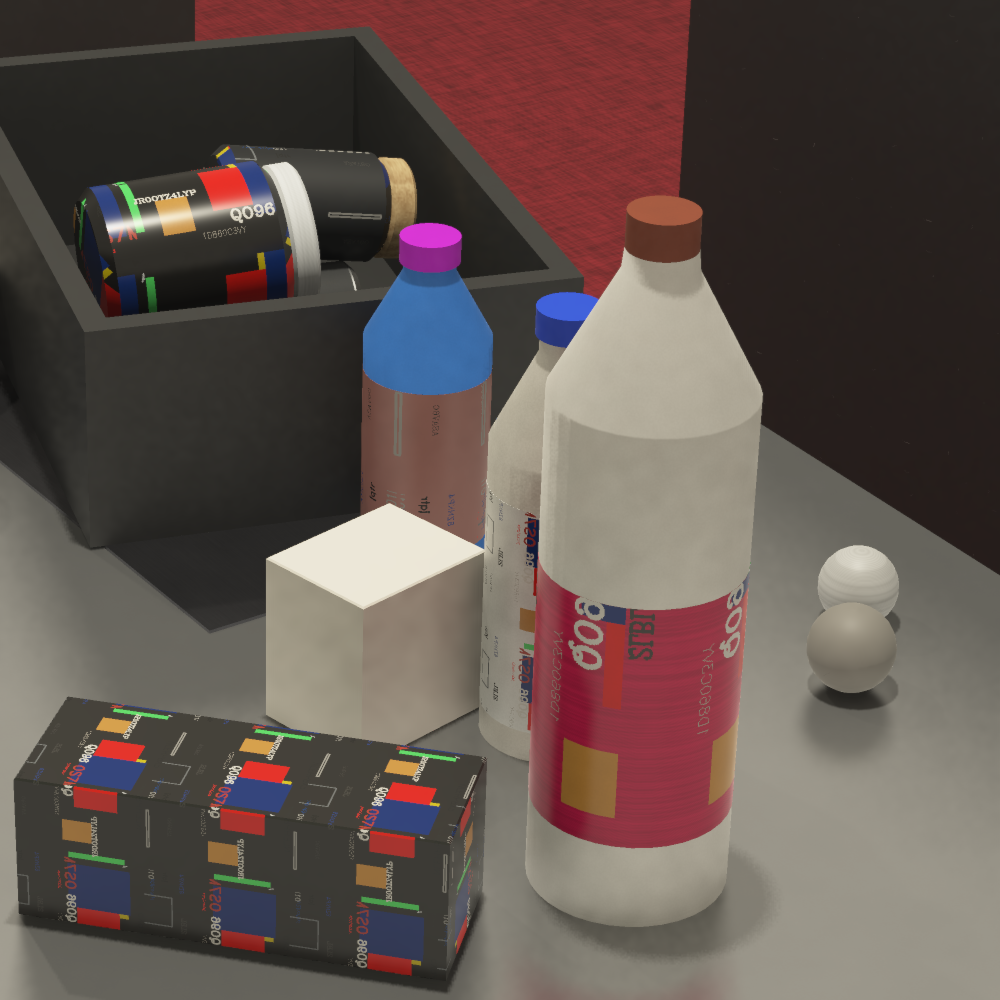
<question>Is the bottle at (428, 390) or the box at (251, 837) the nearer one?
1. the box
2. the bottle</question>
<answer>1</answer>
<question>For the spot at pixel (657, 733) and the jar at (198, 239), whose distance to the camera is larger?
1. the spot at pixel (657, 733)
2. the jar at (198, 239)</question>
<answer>2</answer>
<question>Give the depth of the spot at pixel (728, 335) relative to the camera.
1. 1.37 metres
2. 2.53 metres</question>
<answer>1</answer>
